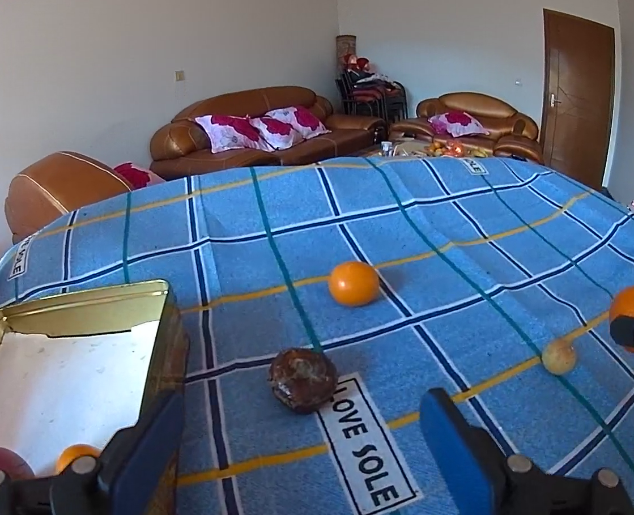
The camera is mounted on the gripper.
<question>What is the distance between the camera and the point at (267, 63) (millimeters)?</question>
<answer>3104 millimeters</answer>
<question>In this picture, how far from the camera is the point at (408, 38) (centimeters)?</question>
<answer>349.0 centimeters</answer>
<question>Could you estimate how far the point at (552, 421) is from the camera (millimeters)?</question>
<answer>165 millimeters</answer>
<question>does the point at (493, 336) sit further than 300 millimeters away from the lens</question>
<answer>no</answer>
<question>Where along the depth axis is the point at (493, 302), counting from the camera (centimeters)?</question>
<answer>26.8 centimeters</answer>
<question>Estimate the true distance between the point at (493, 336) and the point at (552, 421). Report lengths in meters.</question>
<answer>0.084 meters</answer>
